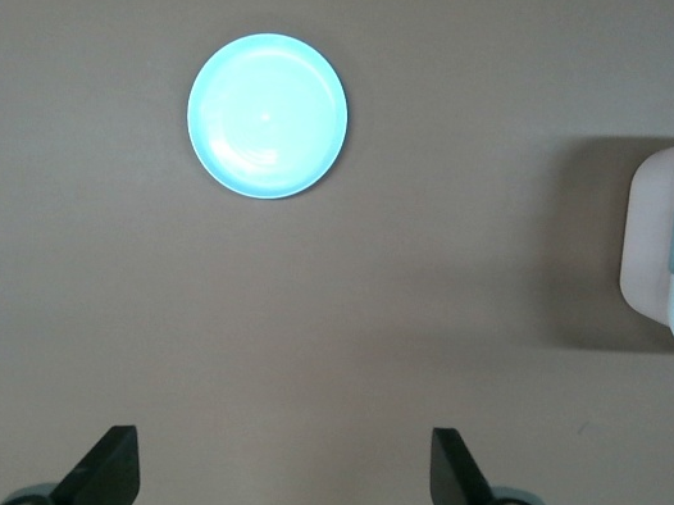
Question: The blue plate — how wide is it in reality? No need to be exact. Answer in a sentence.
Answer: It measures about 19 cm.

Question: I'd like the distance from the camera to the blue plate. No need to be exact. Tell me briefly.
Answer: Roughly 58 cm.

